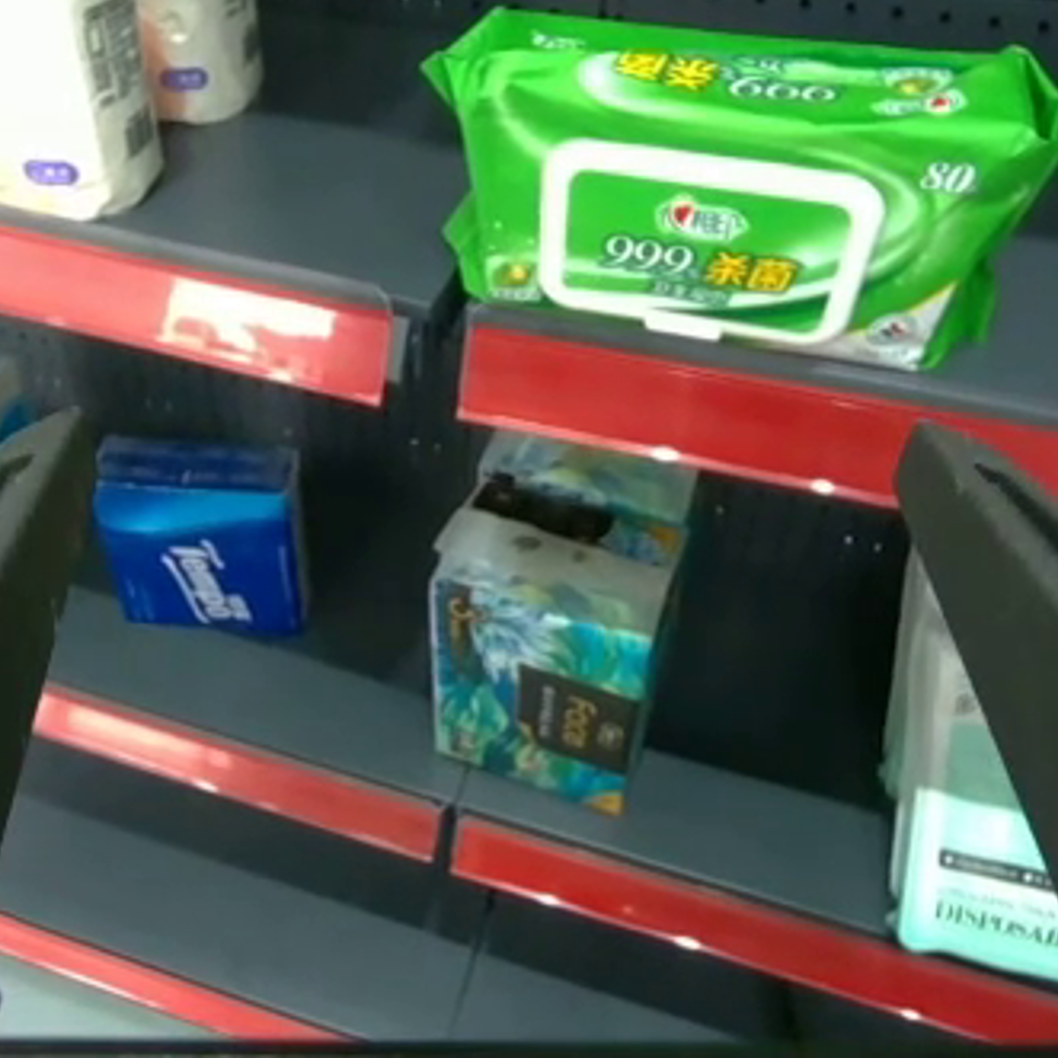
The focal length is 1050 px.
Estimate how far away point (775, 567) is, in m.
0.869
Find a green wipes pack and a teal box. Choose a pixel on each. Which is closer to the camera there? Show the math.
Green wipes pack: pixel (749, 190), depth ≈ 35.4 cm
Teal box: pixel (548, 608), depth ≈ 58.6 cm
Comparison: 35.4 < 58.6
Closer to the camera: green wipes pack
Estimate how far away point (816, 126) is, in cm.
34.0
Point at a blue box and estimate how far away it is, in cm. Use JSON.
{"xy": [193, 503], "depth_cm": 72.9}
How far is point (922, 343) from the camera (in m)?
0.389
